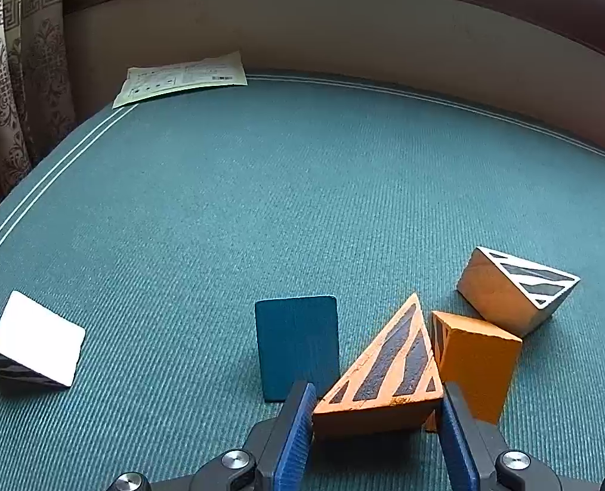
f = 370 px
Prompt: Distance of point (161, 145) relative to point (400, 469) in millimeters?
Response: The 3D distance between point (400, 469) and point (161, 145) comes to 269 mm.

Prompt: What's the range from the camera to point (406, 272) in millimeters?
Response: The camera sees point (406, 272) at a depth of 178 mm.

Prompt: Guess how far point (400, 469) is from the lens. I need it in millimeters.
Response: Point (400, 469) has a depth from the camera of 109 mm.

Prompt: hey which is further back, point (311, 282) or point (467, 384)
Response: Looking at point (311, 282) and point (467, 384), the one further back is point (311, 282).

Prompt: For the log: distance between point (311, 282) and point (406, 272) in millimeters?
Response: distance from point (311, 282) to point (406, 272) is roughly 48 mm

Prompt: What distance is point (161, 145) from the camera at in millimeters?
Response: Point (161, 145) lies at roughly 270 mm from the camera.

